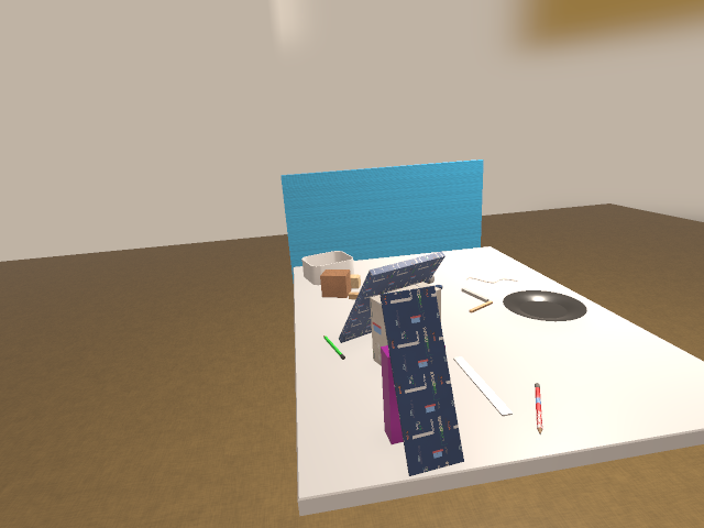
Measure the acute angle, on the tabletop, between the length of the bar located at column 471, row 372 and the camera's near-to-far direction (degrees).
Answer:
10
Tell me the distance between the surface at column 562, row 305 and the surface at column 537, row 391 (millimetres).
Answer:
399
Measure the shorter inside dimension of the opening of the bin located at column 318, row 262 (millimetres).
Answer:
126
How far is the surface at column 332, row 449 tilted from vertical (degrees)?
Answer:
90
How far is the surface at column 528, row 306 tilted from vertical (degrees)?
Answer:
88
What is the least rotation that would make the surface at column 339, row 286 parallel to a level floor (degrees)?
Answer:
90
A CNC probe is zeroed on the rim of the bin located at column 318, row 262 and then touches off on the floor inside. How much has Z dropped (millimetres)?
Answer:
60
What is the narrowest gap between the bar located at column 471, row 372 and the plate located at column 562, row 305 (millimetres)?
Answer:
225
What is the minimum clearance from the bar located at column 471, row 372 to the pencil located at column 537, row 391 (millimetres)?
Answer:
35
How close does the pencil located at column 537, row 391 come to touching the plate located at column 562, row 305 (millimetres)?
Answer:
243
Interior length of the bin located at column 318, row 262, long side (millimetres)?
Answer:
143
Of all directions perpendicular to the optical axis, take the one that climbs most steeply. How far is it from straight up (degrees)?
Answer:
18
